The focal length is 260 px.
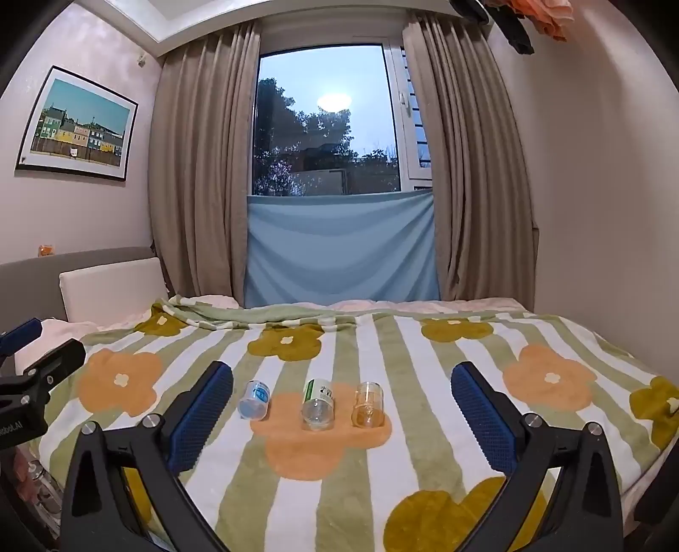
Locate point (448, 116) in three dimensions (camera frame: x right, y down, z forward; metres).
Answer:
(0.555, -0.887, 1.036)

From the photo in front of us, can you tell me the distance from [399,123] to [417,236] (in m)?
0.682

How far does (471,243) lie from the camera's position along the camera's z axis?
119.2cm

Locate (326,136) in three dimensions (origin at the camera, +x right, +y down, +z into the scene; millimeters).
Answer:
(-75, -881, 1310)

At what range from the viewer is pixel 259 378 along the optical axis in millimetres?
628

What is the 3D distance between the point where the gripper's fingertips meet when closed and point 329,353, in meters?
0.649

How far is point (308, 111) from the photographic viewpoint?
50.35 inches

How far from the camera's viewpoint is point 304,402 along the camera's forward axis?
457mm

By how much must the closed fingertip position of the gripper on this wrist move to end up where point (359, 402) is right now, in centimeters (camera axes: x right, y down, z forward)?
(3.4, 16.7, 31.2)

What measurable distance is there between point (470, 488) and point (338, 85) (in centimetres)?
183.4

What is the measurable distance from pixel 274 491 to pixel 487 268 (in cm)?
134.6

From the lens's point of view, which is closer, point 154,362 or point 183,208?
point 154,362

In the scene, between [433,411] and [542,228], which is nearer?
[433,411]

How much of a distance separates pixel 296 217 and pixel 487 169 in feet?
3.537

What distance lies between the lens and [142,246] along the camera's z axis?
45.40 inches

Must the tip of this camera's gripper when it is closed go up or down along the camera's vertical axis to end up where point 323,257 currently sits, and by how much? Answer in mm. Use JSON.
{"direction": "up", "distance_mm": 214}

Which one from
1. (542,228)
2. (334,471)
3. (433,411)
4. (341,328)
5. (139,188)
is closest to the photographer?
(334,471)

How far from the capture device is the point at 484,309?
102.1 cm

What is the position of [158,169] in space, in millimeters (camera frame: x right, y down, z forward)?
(-1038, -691, 1101)

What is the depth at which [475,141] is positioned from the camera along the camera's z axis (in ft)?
3.485

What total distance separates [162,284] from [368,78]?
1718mm

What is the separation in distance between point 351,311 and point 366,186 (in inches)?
29.63

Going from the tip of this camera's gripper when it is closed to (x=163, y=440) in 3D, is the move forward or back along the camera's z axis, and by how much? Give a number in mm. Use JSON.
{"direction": "back", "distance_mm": 73}

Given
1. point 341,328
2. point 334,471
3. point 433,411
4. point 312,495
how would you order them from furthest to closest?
point 341,328 > point 433,411 > point 334,471 > point 312,495

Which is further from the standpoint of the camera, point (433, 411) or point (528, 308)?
point (528, 308)

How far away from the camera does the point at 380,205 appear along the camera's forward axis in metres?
1.337

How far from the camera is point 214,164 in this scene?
1095 millimetres
